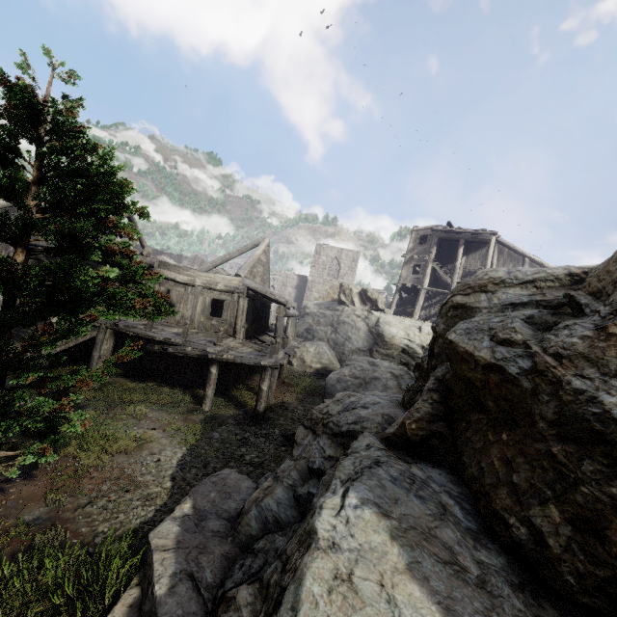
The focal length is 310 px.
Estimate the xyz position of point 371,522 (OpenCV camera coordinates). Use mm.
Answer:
(662, 2237, 3232)

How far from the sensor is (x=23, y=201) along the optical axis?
15.2 feet

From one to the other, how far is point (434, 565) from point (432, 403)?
2256mm

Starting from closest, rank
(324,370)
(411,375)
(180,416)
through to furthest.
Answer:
(180,416) → (411,375) → (324,370)

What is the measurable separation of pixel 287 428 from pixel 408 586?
10043 millimetres

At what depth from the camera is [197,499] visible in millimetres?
6383

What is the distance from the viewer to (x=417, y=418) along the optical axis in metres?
4.64

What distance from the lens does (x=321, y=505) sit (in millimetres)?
3453

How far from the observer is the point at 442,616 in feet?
8.40

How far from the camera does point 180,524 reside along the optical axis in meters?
5.55

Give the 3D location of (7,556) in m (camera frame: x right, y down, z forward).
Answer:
(-5.07, 4.17, 5.19)

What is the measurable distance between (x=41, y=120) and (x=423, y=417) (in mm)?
7361

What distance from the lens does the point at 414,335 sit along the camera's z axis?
23.0 m

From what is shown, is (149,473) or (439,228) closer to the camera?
(149,473)

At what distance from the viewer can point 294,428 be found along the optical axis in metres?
12.0

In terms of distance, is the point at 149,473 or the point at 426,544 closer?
the point at 426,544

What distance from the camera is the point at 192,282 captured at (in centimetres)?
1521

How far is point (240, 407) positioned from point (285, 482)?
25.8ft

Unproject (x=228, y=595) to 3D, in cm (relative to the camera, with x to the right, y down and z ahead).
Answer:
(-100, 357, 384)

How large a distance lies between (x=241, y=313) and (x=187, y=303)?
2.81 metres

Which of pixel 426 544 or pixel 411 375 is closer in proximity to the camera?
pixel 426 544

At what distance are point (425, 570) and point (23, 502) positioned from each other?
794cm

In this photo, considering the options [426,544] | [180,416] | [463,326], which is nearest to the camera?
[426,544]
